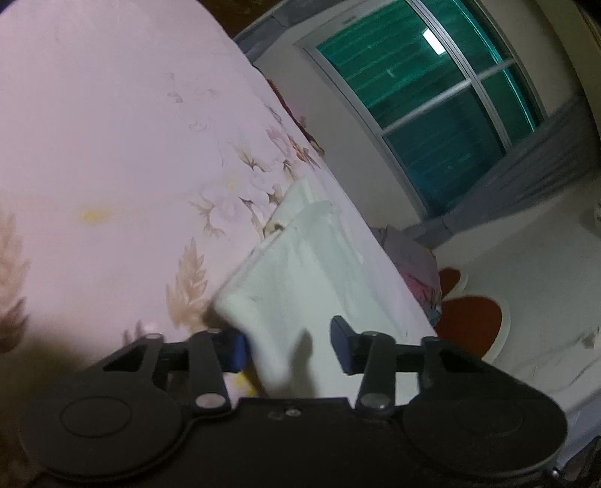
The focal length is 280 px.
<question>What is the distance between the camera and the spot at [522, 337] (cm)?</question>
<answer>107.4 cm.</answer>
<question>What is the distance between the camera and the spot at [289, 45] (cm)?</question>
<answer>146.3 cm.</answer>
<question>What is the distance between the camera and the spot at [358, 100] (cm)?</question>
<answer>161.9 cm.</answer>
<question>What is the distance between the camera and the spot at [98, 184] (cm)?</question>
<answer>9.7 cm.</answer>
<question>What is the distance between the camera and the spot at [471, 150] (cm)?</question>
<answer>161.7 cm.</answer>
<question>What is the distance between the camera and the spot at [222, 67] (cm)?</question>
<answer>29.5 cm.</answer>
